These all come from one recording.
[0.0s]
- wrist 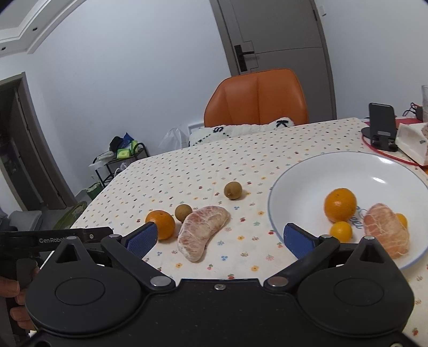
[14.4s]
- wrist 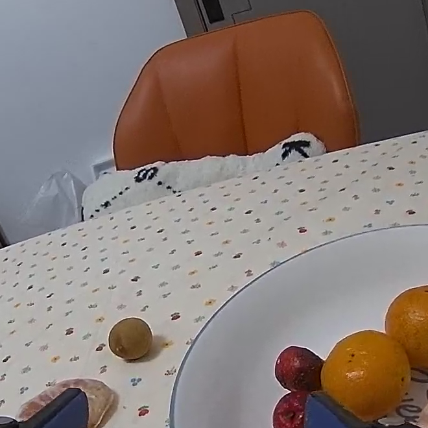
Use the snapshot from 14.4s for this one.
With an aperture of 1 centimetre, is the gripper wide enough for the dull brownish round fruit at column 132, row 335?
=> no
